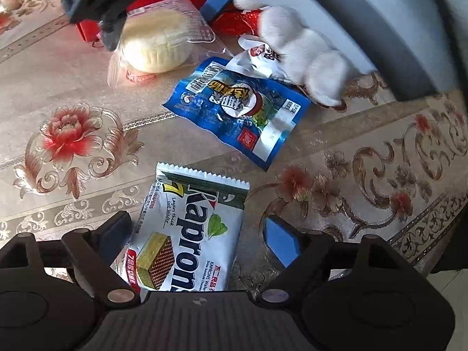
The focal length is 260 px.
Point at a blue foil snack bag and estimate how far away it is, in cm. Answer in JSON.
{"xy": [242, 115], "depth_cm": 17.6}
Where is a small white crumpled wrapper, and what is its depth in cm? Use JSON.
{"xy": [256, 57], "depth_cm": 20.0}
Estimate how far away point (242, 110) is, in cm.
17.7
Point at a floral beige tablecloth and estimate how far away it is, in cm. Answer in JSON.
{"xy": [36, 98], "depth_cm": 19.9}
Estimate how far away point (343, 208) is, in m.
0.165
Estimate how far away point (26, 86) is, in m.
0.206
